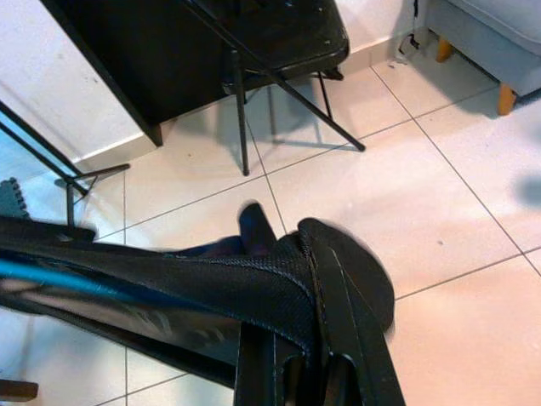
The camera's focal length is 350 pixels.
**Question:** Along the viewing direction, how far away is the spot at pixel (392,96) in centimeters? Answer in a sentence.
**Answer:** Looking through the camera, the spot at pixel (392,96) is about 119.8 centimetres away.

**Question:** Could you figure out which of the spot at pixel (491,136) and the spot at pixel (539,350) is farther away? Answer in a sentence.
**Answer:** For the spot at pixel (491,136) versus the spot at pixel (539,350), the deeper object is the spot at pixel (491,136).

**Question:** camera-to-spot at pixel (414,217) minus camera-to-spot at pixel (310,304) in centimeters? Answer in a sentence.
**Answer:** The range offset of the spot at pixel (414,217) beyond the spot at pixel (310,304) is 89.1 centimetres.

**Question:** What's the camera's distance to the spot at pixel (297,50) in centimeters? Answer in a sentence.
**Answer:** The z-distance from the camera to the spot at pixel (297,50) is 90.3 centimetres.

**Question:** Estimate the distance from the camera to the spot at pixel (333,178). (Unit: centimeters) Tell me briefly.
**Answer:** The spot at pixel (333,178) sits 109.6 centimetres from the camera.

**Question:** distance from the spot at pixel (310,304) to the spot at pixel (333,178) in centimeters? Answer in a sentence.
**Answer:** A straight line from the spot at pixel (310,304) to the spot at pixel (333,178) would be 104.5 centimetres long.

